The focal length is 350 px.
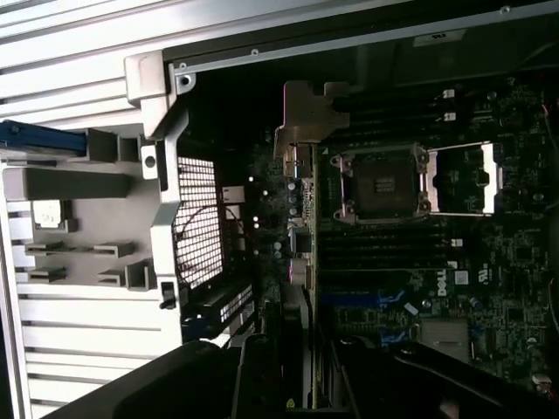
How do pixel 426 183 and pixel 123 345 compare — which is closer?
pixel 426 183

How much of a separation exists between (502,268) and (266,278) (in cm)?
23.3

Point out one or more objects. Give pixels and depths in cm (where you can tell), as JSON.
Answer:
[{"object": "open processor socket", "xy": [383, 182], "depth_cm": 34.0}, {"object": "gpu", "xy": [300, 217]}]

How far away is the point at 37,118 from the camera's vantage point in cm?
46.7

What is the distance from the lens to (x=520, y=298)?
0.320 m

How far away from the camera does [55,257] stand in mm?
468

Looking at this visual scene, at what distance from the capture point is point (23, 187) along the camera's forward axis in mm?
295

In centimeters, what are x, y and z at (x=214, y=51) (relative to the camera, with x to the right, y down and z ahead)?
(-4.1, -10.4, 21.8)

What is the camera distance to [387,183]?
0.339 meters

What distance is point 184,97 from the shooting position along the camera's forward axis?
0.234 metres

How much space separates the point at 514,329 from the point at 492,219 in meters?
0.108

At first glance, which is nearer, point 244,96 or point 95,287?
point 244,96

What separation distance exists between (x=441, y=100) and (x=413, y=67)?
5.4cm

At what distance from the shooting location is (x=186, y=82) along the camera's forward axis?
22.8cm

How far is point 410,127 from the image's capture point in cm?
32.9

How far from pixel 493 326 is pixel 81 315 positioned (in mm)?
503

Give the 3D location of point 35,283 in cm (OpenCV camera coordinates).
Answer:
(-32.4, 9.2, 45.3)

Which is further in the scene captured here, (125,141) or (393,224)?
(125,141)
